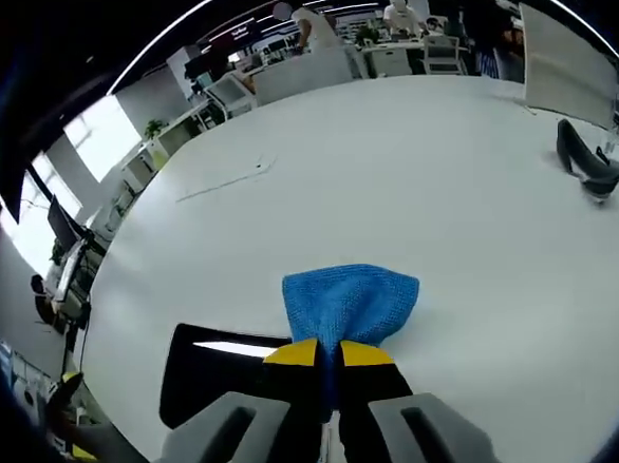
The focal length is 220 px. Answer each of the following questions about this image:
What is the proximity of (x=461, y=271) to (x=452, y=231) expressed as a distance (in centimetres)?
5.3

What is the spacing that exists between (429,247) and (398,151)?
202 millimetres

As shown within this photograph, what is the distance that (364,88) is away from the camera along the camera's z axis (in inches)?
24.95

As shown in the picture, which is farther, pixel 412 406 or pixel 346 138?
pixel 346 138

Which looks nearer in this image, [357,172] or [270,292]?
[270,292]

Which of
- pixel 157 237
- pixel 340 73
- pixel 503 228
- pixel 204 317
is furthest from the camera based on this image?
pixel 340 73

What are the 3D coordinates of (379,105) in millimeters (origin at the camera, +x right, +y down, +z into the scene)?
(179, -332, 496)

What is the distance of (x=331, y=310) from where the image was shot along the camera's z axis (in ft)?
0.365

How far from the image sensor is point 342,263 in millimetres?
247

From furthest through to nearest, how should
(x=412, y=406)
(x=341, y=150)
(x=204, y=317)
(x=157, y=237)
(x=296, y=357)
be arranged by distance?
1. (x=157, y=237)
2. (x=341, y=150)
3. (x=204, y=317)
4. (x=296, y=357)
5. (x=412, y=406)

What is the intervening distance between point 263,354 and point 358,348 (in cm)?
14.7

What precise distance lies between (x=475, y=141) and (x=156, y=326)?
649mm

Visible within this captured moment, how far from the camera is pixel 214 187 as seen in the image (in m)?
0.474

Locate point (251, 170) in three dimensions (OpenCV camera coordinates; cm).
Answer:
(-12.4, -13.3, 45.9)

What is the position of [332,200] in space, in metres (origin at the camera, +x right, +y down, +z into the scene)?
(0.032, -0.044, 0.317)

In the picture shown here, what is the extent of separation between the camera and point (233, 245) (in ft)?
1.066

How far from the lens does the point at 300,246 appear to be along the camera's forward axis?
0.282 meters

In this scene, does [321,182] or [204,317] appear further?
[321,182]

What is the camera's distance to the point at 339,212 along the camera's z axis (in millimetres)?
297

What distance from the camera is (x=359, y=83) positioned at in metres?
0.690

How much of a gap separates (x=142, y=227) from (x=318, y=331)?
661 mm

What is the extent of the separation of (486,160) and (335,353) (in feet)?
1.248

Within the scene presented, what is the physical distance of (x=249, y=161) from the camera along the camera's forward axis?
0.489 m
